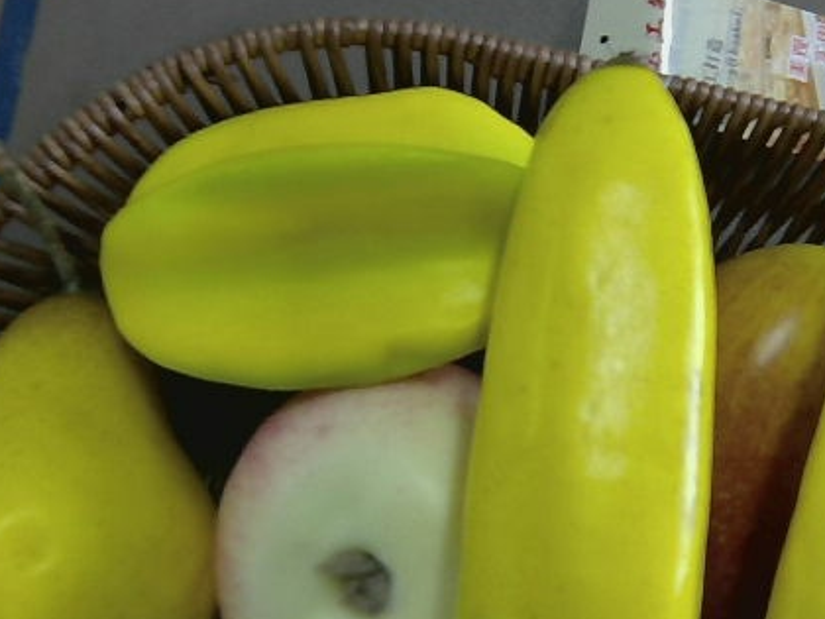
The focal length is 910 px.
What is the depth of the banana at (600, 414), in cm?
13.7
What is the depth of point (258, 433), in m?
0.183
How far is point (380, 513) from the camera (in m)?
0.167
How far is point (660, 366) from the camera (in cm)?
13.3
